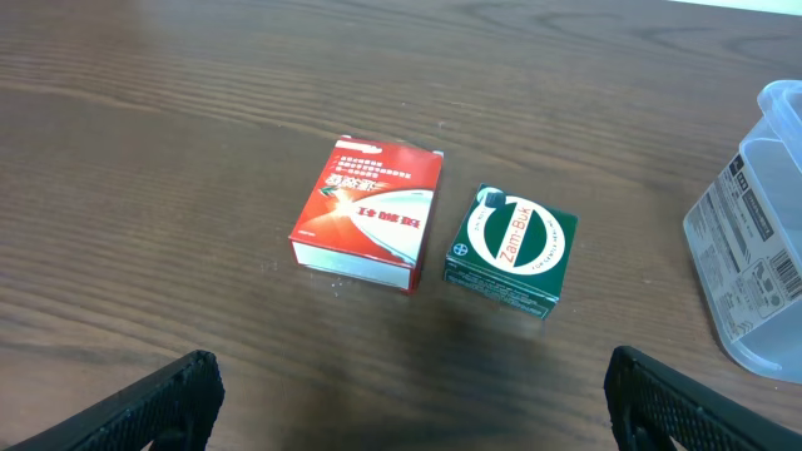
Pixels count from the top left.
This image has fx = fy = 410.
Question: With respect to the gripper, is the red box near column 357, row 239 located on the left or on the right?
Answer: left

Question: I'm aiming for the dark green ointment box near column 510, row 246: left or right from here?
Answer: right

Question: Hey, is the container near column 742, row 224 within 5 inches of your fingertips right now? Return a boolean.
Answer: false

Question: How far ahead of your fingertips is the red box near column 357, row 239, counting only the way the gripper faces in inches?
Answer: 4.9 inches

Question: i need the depth for the dark green ointment box near column 510, row 246
In inches, please.
Answer: 8.9 inches

